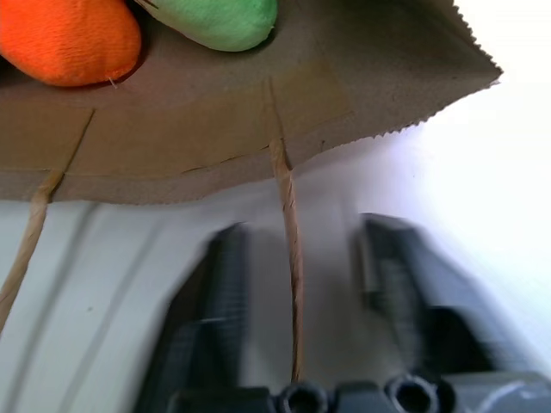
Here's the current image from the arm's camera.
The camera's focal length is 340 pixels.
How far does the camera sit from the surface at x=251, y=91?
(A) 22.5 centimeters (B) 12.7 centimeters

B

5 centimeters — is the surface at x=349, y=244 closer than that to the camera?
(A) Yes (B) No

B

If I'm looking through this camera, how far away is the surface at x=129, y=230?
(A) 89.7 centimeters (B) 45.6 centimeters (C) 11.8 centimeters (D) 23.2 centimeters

C

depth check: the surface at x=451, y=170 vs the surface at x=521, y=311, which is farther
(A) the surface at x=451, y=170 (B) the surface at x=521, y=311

A

